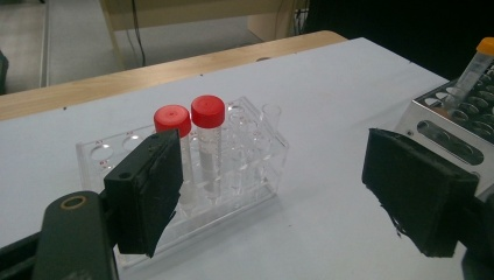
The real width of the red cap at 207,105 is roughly 0.020 m.
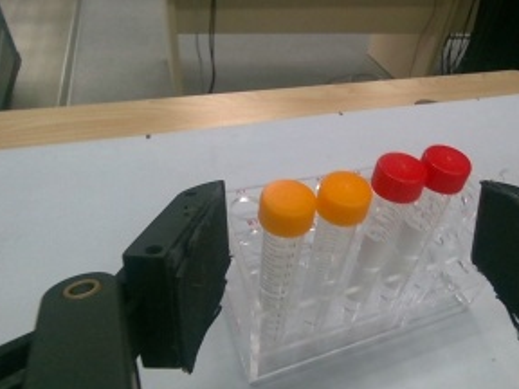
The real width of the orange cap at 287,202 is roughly 0.020 m.
